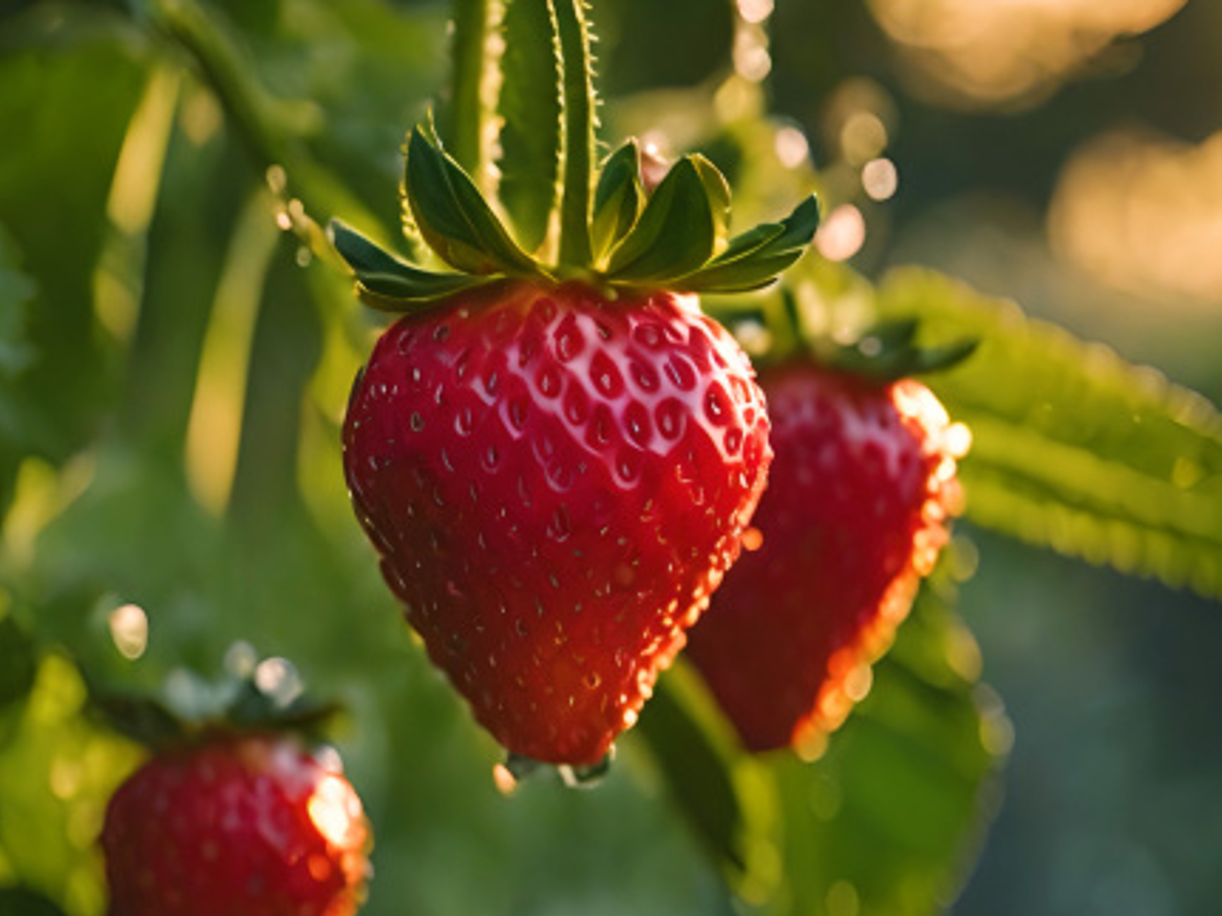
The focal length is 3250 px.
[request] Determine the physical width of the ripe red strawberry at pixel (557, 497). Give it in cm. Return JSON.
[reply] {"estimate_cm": 3.1}
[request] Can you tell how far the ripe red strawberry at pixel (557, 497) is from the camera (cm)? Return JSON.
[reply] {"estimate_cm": 25.0}
